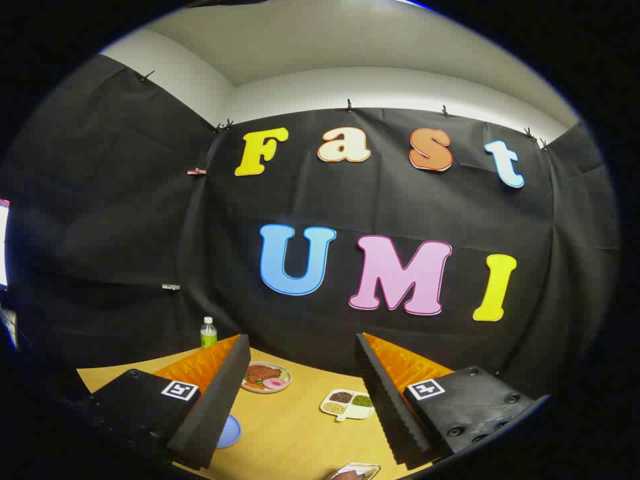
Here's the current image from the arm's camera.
Q1. Which one is closer up, the spot at [190, 269] or the spot at [360, 317]?
A1. The spot at [360, 317].

Q2. I need to know which is nearer the camera, the spot at [273, 166] or the spot at [453, 255].
A2. The spot at [453, 255].

Q3. please estimate depth for the spot at [257, 126]
A3. 1.051 metres.

Q4. How far would I have to move to get from the spot at [282, 102] to the spot at [190, 269] in a straight line?
A4. 1.245 metres.

Q5. how far away is the spot at [257, 126] from the spot at [273, 166]
A5. 0.378 metres.

